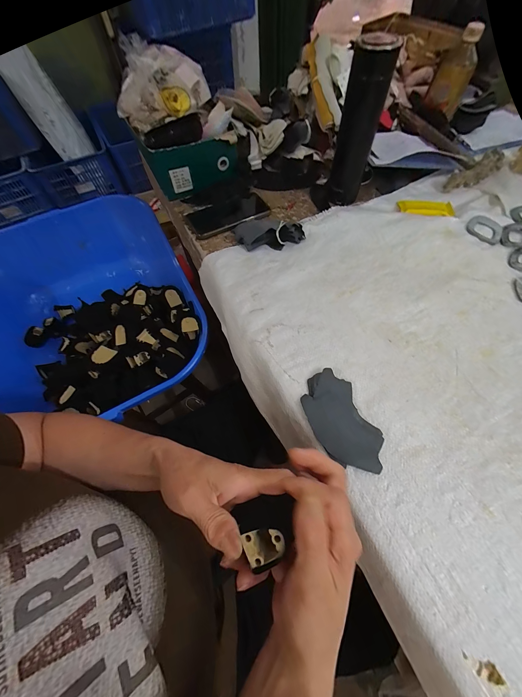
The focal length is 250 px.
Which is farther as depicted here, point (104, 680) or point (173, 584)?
point (173, 584)

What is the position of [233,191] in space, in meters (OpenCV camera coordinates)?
(-0.062, -0.359, 0.580)

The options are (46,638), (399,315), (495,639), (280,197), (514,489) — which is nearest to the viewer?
(46,638)

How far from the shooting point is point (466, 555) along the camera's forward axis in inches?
10.58

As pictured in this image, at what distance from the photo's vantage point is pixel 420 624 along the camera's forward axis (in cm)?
24.7

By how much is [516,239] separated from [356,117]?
0.38 metres

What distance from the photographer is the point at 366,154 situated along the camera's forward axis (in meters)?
0.48

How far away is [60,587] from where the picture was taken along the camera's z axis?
165mm

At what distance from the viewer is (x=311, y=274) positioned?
0.45 metres

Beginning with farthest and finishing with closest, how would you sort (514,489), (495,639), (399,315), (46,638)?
1. (399,315)
2. (514,489)
3. (495,639)
4. (46,638)

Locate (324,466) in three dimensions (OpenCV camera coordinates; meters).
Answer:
(0.054, 0.101, 0.218)

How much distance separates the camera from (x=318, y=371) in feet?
1.20

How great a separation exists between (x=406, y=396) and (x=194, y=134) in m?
0.62

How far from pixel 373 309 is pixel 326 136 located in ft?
1.45

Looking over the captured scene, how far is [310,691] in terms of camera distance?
0.16 m

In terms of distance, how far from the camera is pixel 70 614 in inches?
6.46

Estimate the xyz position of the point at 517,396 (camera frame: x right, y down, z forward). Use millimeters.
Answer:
(347, 65, 344)

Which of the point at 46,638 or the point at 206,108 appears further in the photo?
the point at 206,108

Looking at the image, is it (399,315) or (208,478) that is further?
(399,315)

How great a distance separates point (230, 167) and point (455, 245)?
490mm

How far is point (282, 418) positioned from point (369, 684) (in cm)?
93.7

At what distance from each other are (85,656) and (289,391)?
0.923ft

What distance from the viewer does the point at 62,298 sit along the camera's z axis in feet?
2.50
